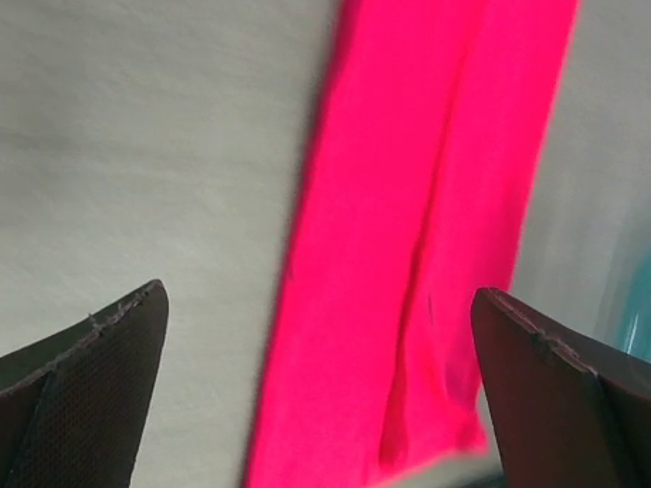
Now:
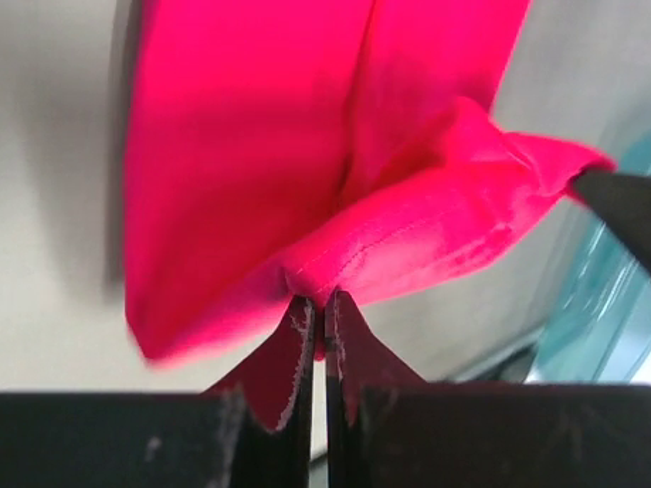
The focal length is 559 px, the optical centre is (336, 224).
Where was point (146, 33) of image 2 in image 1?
[329, 102]
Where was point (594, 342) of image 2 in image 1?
hidden
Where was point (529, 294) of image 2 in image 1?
hidden
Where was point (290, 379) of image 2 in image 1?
on the gripper
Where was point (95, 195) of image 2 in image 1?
[285, 204]
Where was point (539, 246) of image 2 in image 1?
hidden
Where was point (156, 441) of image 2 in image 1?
on the gripper
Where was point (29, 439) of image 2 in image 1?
on the gripper
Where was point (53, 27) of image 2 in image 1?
[284, 91]
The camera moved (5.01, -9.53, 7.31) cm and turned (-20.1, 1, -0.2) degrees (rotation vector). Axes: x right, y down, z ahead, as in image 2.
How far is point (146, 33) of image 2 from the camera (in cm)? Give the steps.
Same point in image 1: (329, 102)
Lens distortion: small
Corrected for the turn = (329, 102) rotated by (20.1, -1, 0.2) degrees = (318, -131)
Shift in x = 318 − 146 = 172 px
Pixels from centre = 318 − 336 = -18 px
Depth = (focal length × move right − pixels from centre × move ahead) / shift = (559 × 5.01 − (-18) × 7.31) / 172 = (2800.59 − (-131.58)) / 172 = 2932.17 / 172 = 17.0 cm
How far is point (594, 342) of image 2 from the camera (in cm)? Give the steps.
Same point in image 1: hidden, so can't triangulate
Depth ≈ 66.2 cm
